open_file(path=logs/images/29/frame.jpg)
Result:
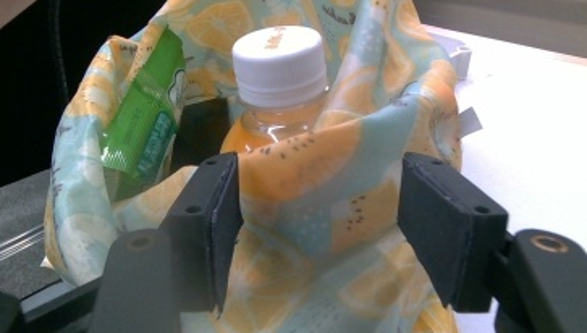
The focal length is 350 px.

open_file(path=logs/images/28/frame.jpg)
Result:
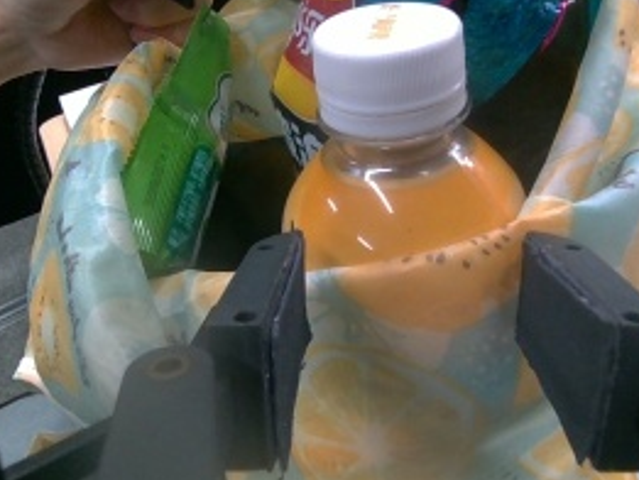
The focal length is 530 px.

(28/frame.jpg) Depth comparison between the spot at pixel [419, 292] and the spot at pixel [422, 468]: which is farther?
The spot at pixel [422, 468]

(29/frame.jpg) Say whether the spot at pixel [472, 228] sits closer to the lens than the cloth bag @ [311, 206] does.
Yes

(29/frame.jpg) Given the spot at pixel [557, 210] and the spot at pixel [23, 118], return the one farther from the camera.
The spot at pixel [23, 118]

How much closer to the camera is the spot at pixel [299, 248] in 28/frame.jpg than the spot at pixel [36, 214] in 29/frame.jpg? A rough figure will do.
1.29 m

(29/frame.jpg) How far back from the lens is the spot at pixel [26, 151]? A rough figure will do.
1.35 m

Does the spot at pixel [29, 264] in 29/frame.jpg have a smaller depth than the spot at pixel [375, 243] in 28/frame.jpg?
No

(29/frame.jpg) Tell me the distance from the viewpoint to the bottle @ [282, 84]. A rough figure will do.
0.12 m

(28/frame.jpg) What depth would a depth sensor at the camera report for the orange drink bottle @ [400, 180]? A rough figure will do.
0.10 m

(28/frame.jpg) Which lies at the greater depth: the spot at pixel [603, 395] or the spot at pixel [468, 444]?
The spot at pixel [468, 444]

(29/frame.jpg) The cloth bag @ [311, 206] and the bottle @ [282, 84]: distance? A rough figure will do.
0.04 m

